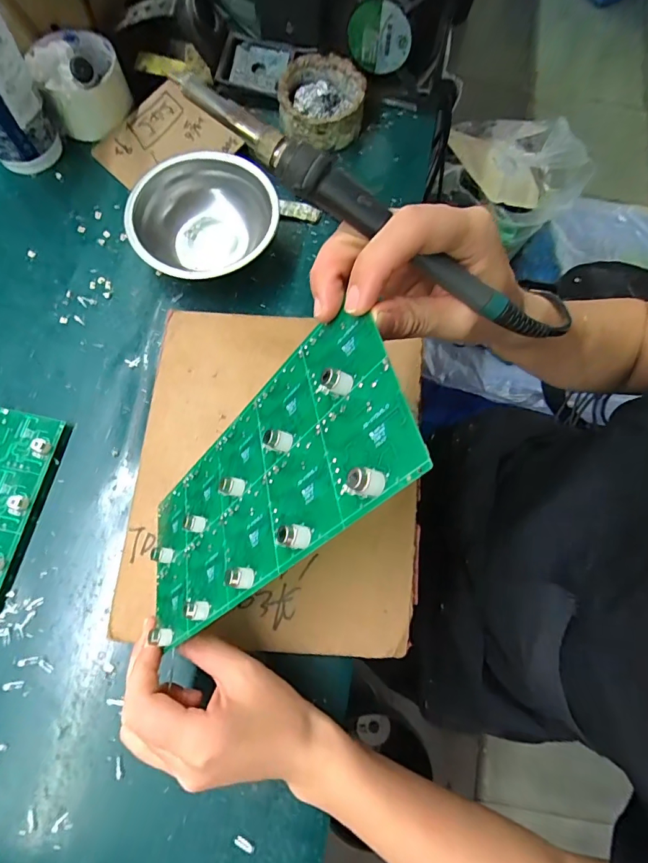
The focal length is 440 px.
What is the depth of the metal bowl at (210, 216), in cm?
38.8
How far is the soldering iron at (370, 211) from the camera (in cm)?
19.7
